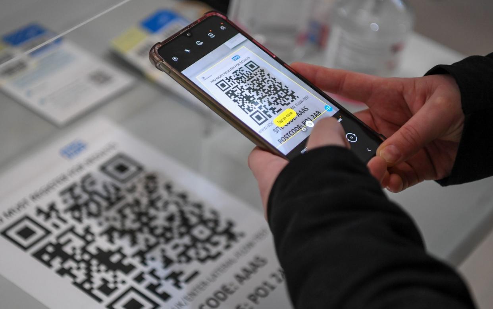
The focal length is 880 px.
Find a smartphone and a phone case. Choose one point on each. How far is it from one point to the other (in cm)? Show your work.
Smartphone: pixel (254, 88), depth ≈ 55.8 cm
Phone case: pixel (216, 103), depth ≈ 53.6 cm
Offset across the image ≈ 2.6 cm
Depth offset = 55.8 - 53.6 = 2.2 cm
Distance = √(offset across the image² + depth offset²) = √(2.6² + 2.2²) = 3.4 cm
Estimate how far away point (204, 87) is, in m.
0.544
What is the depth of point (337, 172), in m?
0.454
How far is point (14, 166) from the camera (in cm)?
66.9
